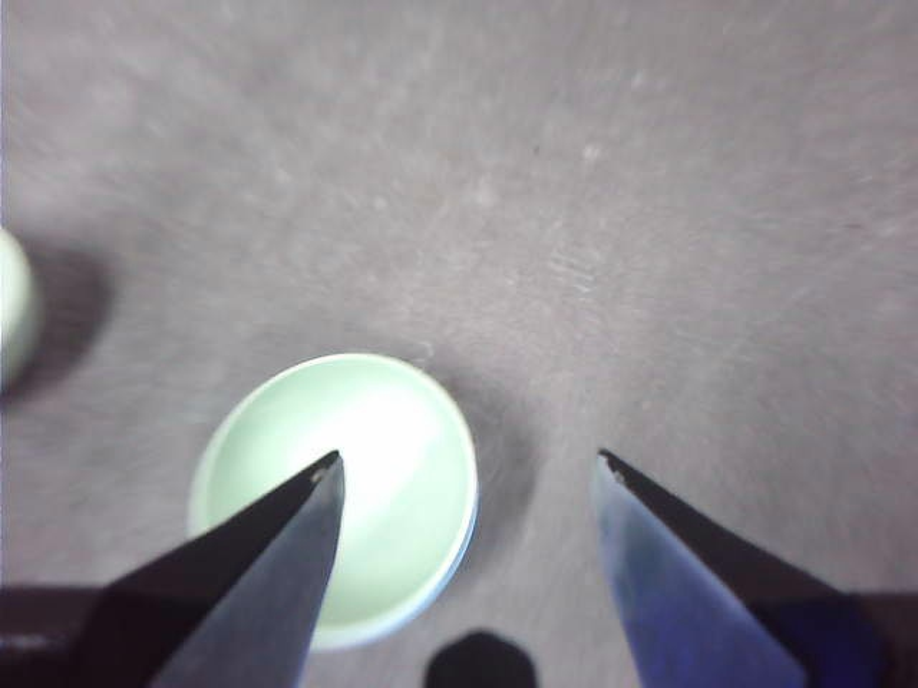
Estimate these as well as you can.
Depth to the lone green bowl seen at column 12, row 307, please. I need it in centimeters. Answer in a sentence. The lone green bowl seen at column 12, row 307 appears at a camera distance of 37.3 cm.
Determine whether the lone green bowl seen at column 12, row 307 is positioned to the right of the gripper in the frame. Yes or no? no
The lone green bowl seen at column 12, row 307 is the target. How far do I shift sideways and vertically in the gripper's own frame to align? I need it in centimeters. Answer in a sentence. The sideways and vertical offset from the gripper's axis to the lone green bowl seen at column 12, row 307 is 26.3 cm to the left and 4.4 cm down.
